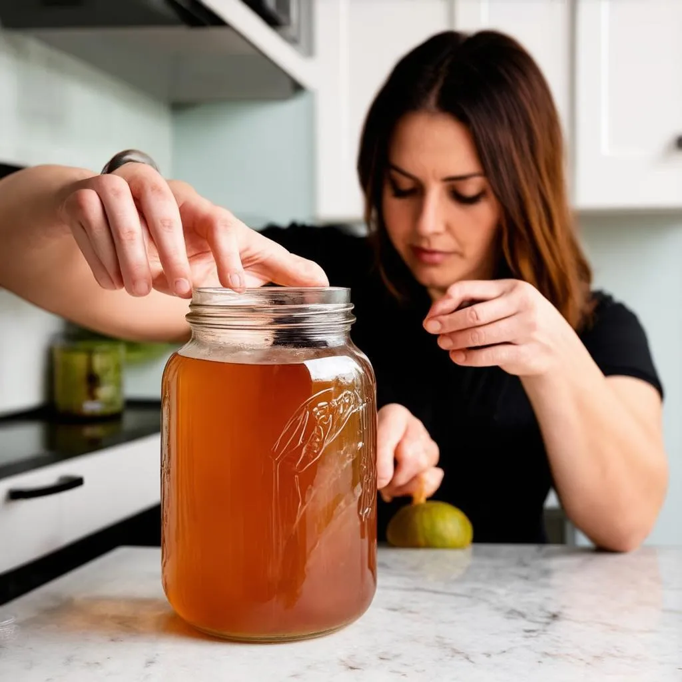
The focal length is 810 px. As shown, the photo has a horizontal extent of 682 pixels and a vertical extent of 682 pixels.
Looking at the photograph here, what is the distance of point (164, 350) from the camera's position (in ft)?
7.23

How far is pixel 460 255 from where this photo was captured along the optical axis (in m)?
1.25

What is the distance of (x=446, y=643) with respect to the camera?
23.5 inches

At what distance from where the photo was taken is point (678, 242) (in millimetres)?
2273

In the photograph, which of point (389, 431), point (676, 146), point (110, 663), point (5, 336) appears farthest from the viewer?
point (676, 146)

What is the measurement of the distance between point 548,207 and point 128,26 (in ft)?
2.49

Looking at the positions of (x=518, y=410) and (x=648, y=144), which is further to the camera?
(x=648, y=144)

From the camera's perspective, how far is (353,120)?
82.1 inches

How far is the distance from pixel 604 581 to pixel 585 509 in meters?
0.31

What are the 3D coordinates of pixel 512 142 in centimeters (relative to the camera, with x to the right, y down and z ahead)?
(25, -29, 121)

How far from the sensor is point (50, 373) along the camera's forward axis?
1.73 meters

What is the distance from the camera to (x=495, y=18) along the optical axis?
1.97 m

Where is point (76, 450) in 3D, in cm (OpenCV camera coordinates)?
(-42, 17, 129)

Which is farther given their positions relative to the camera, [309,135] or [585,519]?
[309,135]

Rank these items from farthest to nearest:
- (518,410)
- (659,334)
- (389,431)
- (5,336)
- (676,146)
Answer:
(659,334)
(676,146)
(5,336)
(518,410)
(389,431)

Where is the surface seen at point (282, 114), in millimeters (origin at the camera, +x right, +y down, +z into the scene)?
(-162, -625, 2244)

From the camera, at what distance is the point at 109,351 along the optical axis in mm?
1737

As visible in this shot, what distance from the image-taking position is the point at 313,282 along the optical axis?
2.33ft

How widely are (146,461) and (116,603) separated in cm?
79

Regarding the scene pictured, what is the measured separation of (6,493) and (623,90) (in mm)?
1616

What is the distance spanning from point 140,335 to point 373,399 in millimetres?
506

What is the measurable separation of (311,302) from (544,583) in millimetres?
365
